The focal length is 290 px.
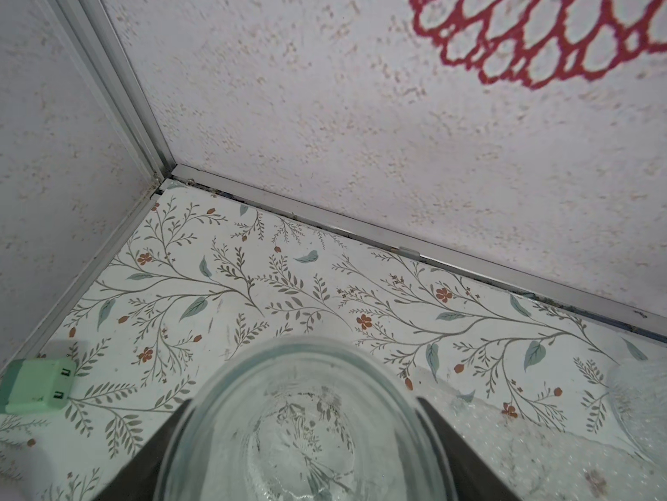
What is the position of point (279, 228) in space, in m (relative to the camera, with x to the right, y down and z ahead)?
(-0.068, -0.026, 0.349)

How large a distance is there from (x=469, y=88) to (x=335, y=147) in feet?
0.416

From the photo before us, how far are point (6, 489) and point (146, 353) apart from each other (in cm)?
13.2

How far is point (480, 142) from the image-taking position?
0.840 ft

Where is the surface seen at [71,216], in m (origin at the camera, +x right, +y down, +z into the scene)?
(-0.321, -0.040, 0.325)

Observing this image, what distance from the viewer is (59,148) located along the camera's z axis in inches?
11.59

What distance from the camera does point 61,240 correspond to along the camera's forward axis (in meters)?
0.320

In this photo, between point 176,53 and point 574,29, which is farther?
point 176,53

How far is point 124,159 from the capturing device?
1.222 feet

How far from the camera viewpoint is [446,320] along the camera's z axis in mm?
305

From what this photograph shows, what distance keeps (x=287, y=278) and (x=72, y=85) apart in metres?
0.303

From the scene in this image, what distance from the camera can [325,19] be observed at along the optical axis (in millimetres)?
214

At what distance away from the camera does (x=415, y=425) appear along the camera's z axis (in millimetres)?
80

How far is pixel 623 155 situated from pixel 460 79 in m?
0.132

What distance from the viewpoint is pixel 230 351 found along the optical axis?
27.4 cm

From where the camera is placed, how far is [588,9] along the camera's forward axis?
176mm

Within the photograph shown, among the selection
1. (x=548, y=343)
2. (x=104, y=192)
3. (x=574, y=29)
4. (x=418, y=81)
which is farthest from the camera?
(x=104, y=192)

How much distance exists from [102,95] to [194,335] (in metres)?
0.278

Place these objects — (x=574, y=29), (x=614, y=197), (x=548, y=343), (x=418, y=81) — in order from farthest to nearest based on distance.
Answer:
(x=548, y=343), (x=614, y=197), (x=418, y=81), (x=574, y=29)

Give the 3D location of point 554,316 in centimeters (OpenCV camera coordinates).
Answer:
(22.2, 6.3, 31.4)

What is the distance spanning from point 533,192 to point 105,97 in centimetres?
46.0

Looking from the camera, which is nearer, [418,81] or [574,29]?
[574,29]

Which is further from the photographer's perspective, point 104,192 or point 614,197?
point 104,192
